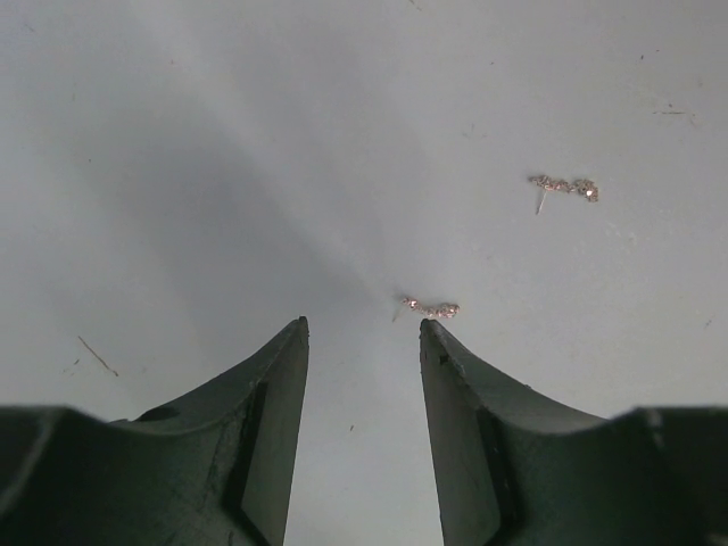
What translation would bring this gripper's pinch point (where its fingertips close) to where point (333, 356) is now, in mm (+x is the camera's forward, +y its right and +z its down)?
(54, -14, 19)

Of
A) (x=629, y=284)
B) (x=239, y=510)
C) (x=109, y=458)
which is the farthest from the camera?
(x=629, y=284)

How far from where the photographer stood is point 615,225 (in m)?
0.183

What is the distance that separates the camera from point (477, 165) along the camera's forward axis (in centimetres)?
17.9

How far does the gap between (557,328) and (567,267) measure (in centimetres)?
2.7

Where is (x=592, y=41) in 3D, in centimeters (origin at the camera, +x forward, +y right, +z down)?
(16.5, 8.4, -8.8)

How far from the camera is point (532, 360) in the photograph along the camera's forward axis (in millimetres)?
199

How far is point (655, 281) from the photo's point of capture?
18.8 centimetres

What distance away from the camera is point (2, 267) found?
0.199m

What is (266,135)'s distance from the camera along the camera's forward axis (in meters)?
0.180

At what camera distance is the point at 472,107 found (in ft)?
0.568

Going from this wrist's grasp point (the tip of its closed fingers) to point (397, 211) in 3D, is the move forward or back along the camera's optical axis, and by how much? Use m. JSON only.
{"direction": "forward", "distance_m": 0.036}

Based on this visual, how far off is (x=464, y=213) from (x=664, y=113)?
8.5cm

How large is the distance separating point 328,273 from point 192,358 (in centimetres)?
7.7

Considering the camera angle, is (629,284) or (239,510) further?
(629,284)

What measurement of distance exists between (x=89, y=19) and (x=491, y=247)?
0.184m

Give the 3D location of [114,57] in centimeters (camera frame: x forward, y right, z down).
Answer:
(17.4, -10.1, -8.7)

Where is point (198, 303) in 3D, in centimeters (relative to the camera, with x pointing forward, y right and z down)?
(19.9, -7.6, 1.2)

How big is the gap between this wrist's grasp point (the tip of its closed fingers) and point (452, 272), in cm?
5.9

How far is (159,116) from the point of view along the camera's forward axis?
0.589 feet

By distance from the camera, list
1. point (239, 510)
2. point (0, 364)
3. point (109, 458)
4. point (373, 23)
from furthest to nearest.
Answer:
point (0, 364), point (373, 23), point (239, 510), point (109, 458)

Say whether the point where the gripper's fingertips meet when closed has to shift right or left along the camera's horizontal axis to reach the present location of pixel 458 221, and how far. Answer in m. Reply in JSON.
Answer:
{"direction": "right", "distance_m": 0.040}

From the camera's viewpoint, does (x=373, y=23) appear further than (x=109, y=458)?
Yes

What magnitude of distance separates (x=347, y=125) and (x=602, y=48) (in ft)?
0.330

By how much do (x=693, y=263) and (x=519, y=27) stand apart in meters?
0.120

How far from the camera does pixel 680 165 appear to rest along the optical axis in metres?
0.175

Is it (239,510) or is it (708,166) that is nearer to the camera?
(239,510)
